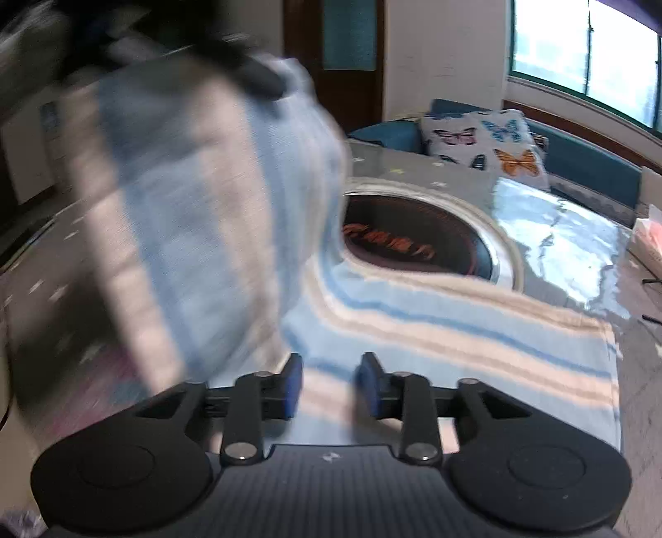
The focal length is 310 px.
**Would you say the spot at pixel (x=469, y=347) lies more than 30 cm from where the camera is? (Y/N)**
N

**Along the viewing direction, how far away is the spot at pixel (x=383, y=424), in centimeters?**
14.3

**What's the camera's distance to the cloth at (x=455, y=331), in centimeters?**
19.3

